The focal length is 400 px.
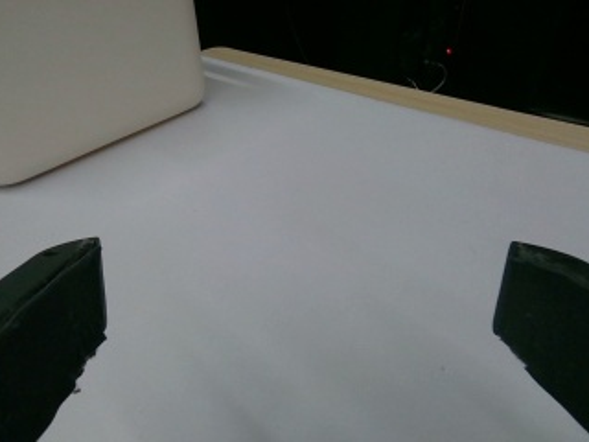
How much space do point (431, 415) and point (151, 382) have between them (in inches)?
4.83

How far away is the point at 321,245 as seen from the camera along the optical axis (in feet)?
0.814

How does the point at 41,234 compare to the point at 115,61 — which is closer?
the point at 41,234

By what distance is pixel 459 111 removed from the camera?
44.0cm

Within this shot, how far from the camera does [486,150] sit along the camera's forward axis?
1.072ft

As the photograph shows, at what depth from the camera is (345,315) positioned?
0.206 metres

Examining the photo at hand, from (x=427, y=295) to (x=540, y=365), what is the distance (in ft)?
0.442

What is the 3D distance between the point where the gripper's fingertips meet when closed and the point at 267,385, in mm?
93

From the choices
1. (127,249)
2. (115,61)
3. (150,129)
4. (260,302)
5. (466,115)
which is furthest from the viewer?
(466,115)

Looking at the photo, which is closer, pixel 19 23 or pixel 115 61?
pixel 19 23

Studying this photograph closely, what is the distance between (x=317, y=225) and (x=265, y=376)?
0.110 meters

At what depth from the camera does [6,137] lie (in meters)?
0.297

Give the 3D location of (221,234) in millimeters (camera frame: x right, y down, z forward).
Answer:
(-49, 9, 262)

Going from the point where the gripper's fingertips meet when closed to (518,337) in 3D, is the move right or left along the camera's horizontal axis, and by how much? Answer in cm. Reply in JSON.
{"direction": "right", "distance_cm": 4.7}

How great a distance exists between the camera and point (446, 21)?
5.104 feet

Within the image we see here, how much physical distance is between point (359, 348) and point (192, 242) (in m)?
0.126

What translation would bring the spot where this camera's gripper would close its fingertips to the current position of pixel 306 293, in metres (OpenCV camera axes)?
(0.007, 0.031, 0.106)

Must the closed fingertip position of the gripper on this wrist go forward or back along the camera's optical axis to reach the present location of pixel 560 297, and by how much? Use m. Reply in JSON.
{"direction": "back", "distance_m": 0.036}

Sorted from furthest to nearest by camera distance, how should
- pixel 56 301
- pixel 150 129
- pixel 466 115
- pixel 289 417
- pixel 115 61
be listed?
pixel 466 115 > pixel 150 129 > pixel 115 61 > pixel 289 417 > pixel 56 301

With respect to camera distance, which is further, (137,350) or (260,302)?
(260,302)

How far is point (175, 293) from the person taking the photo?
0.223 m

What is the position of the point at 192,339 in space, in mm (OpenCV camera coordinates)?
(-52, 60, 198)

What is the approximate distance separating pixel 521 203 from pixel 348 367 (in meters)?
0.168

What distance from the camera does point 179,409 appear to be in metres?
0.170

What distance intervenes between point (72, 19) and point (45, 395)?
1.076 feet

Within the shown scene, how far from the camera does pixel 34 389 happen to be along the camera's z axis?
0.198 feet

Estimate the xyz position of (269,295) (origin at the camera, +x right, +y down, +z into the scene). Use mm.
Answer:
(-14, 41, 218)
